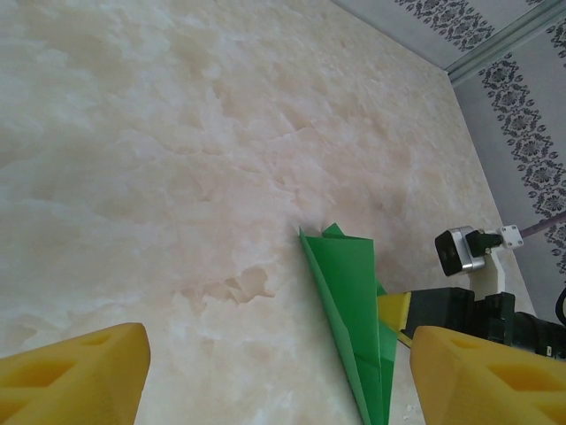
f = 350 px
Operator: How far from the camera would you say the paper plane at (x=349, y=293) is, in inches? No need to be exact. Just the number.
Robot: 12
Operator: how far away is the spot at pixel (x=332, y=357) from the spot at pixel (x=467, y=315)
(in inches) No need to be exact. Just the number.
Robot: 5
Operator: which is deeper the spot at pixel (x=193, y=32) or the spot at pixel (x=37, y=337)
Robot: spot at pixel (x=193, y=32)
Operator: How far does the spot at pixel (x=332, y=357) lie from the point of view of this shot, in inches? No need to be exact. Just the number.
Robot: 12
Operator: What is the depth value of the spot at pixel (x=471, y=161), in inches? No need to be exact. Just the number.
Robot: 26
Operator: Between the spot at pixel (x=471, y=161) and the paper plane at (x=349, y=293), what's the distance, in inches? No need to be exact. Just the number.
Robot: 21
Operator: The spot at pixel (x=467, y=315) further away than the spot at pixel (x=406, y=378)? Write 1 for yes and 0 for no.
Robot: 0
